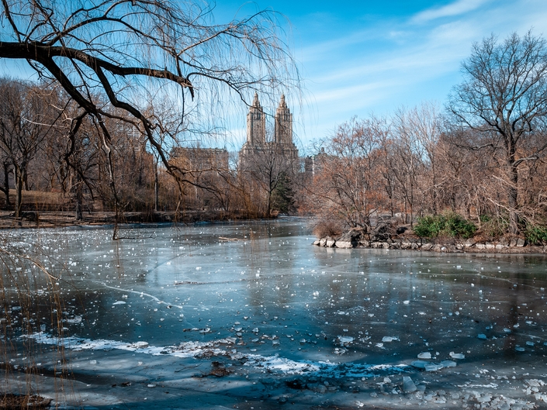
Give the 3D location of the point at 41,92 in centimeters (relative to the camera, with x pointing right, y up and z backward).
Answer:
(-194, 94, -373)

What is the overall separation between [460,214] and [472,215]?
0.62m

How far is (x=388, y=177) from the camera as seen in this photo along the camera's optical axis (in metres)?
23.5

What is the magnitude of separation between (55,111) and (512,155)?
64.0 ft

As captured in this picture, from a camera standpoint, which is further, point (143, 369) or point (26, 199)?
point (143, 369)

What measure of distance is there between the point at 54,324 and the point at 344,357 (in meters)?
4.69

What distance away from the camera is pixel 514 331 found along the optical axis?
22.1 ft

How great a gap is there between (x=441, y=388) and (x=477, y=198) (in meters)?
15.4

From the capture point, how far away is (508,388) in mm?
4665

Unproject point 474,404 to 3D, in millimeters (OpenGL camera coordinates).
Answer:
(1973, -1958, -4321)

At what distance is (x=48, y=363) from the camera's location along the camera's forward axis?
5.37 m

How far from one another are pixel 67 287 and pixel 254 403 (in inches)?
282

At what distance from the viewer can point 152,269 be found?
12.6 meters

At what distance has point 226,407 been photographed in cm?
427

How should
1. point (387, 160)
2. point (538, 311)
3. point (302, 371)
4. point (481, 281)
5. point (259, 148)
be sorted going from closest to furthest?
point (259, 148) → point (302, 371) → point (538, 311) → point (481, 281) → point (387, 160)

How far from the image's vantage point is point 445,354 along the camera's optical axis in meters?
5.71

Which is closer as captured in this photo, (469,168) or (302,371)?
(302,371)

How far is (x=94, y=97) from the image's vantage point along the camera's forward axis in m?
4.15

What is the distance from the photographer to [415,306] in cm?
827

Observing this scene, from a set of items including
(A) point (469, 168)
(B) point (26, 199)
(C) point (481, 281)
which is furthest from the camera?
(A) point (469, 168)

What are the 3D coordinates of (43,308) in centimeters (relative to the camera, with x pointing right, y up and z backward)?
(-410, -184, -797)

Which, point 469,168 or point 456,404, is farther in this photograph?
point 469,168

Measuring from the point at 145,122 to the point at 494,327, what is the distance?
628 cm
